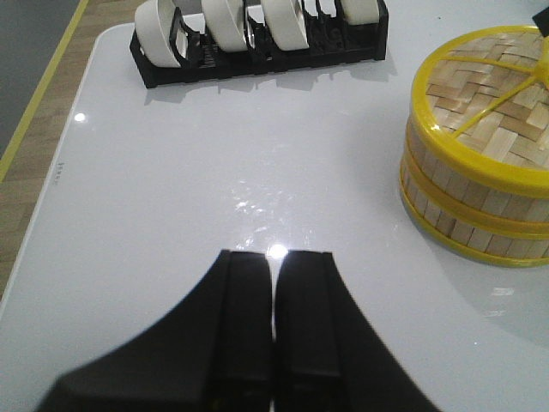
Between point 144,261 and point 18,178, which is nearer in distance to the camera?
point 144,261

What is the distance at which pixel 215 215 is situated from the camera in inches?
20.71

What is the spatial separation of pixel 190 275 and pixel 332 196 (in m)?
0.195

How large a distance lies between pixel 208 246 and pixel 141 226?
0.097 meters

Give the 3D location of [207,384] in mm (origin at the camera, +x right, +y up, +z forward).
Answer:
(-10, -29, 63)

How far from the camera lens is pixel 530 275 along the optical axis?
433 mm

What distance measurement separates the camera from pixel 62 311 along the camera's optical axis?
0.472 metres

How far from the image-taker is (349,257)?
47.0 centimetres

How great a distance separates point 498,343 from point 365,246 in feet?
0.507

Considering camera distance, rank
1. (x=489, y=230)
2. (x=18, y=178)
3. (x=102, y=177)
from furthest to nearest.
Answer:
1. (x=18, y=178)
2. (x=102, y=177)
3. (x=489, y=230)

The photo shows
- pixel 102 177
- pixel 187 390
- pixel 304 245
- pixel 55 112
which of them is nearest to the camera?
pixel 187 390

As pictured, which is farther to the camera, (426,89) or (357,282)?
(357,282)

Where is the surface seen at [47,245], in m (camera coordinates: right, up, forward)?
(-0.284, -0.074, 0.530)

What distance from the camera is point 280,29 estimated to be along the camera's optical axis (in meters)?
0.642

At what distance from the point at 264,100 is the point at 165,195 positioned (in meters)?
0.218

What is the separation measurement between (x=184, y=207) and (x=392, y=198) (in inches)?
10.26

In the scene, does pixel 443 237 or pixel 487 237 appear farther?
pixel 443 237

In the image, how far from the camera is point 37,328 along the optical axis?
46.2cm

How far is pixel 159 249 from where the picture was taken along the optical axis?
1.657 ft

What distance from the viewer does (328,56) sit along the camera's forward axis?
67.5 cm

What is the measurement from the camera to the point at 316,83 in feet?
2.187

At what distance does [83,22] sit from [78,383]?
2.817m

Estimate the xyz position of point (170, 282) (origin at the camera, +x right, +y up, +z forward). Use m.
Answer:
(-0.118, -0.108, 0.475)
